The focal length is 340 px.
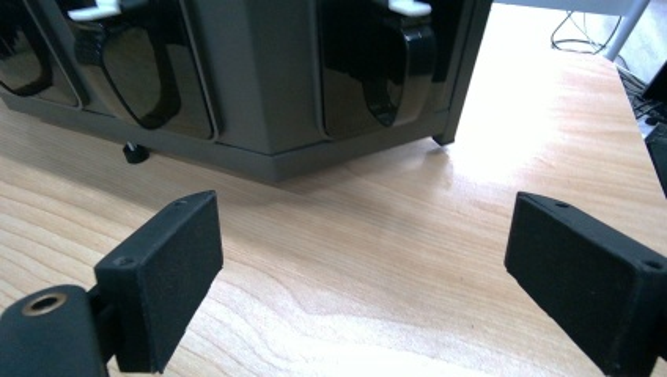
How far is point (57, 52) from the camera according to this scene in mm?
201

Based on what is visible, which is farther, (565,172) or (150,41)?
(565,172)

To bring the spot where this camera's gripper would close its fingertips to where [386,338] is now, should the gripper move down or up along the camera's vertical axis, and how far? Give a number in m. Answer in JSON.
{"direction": "down", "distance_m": 0.064}

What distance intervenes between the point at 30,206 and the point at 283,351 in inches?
7.97

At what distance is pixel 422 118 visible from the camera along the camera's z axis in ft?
0.737

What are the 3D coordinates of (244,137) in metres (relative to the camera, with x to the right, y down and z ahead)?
(-0.049, -0.029, 0.192)

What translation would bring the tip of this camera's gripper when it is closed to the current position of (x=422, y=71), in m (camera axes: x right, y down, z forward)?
(0.034, -0.064, 0.048)

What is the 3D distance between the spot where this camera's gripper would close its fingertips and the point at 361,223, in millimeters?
102

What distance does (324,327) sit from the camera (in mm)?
169

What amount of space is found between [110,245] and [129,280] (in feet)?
0.566

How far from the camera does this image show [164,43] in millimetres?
165

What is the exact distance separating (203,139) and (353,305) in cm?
12.7

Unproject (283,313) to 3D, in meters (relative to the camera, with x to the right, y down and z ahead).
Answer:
(-0.024, 0.063, 0.174)

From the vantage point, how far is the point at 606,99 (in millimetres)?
307

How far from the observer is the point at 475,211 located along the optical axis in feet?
0.716

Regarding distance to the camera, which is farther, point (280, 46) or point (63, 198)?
point (63, 198)

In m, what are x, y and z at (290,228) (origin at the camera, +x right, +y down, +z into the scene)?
(-0.026, 0.024, 0.211)

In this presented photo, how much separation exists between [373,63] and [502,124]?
0.164 meters

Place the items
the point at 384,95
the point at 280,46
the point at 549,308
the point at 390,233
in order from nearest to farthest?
the point at 549,308 < the point at 280,46 < the point at 384,95 < the point at 390,233

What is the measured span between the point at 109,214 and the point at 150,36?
12.1cm

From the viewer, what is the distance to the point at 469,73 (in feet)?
0.705

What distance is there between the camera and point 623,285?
6.4cm

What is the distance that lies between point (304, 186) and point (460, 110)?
0.391 ft

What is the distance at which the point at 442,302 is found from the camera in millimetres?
177

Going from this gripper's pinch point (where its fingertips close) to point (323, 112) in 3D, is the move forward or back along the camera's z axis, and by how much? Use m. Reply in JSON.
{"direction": "forward", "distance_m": 0.071}

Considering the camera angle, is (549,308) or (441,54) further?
(441,54)

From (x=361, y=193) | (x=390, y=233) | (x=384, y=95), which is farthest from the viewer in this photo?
(x=361, y=193)
